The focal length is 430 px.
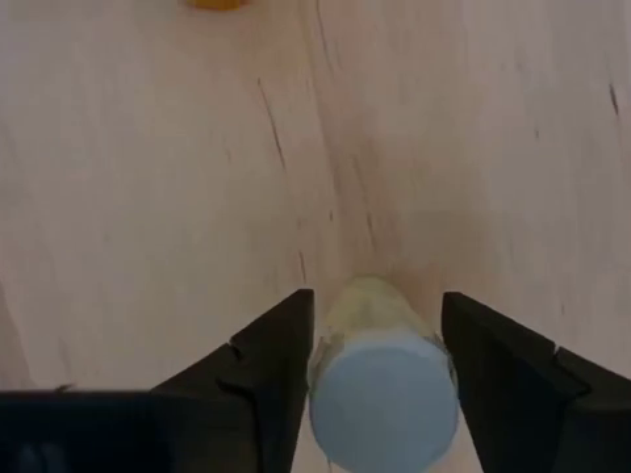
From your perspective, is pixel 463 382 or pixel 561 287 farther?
pixel 561 287

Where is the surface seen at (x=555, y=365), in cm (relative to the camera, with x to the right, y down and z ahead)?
(3.8, 2.1, 6.4)

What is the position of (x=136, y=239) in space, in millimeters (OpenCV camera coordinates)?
(-54, 1, 133)

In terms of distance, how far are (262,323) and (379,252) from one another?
2.15 inches

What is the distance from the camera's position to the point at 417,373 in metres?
0.067

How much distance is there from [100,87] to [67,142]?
0.019m

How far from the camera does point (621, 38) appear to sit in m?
0.116

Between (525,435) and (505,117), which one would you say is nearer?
(525,435)

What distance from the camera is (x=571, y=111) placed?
11.9cm

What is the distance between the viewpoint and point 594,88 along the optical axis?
11.8 cm

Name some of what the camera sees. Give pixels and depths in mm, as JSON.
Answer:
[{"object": "small pale bottle", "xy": [381, 375], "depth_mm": 67}]

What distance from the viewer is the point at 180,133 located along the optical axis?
0.422 ft

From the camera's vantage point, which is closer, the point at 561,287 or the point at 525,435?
the point at 525,435

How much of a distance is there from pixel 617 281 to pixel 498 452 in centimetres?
8.2

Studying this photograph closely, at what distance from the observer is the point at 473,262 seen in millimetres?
127

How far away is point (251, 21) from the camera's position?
123mm

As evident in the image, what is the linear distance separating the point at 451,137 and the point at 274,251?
0.063 m

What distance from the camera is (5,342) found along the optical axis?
5.52 inches
